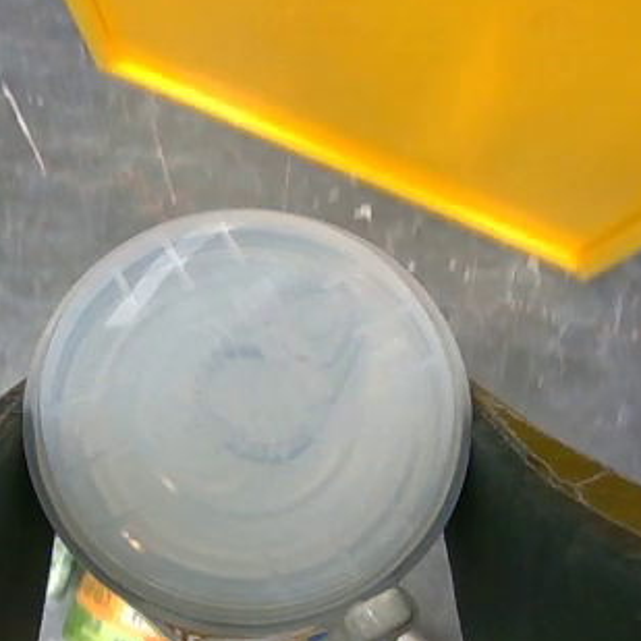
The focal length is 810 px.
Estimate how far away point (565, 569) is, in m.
0.084
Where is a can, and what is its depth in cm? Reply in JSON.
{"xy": [110, 637], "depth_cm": 40.7}
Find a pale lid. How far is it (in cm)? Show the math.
Position in the image: (249, 386)
Opposite edges: (25, 421), (467, 421)
Size in pixels = 467 − 25 = 442 px
Physical size ≈ 6.4 cm
Distance from the camera = focal length × physical size ÷ size in pixels = 810 × 6.4 ÷ 442 = 11.7 cm
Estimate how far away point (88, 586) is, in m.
0.428
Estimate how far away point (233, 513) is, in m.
0.110
